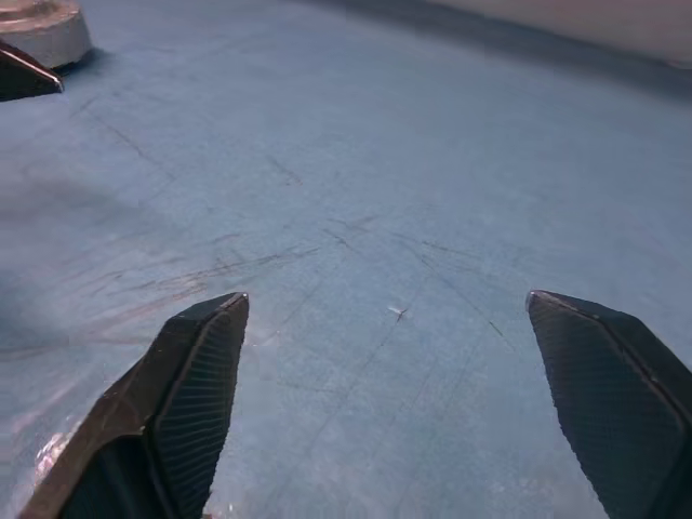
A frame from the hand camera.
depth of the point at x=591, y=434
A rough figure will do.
8cm
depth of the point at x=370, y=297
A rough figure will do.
21cm
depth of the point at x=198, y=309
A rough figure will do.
9cm
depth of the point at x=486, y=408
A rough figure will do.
17cm
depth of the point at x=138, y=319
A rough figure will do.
19cm
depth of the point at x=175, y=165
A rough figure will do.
28cm
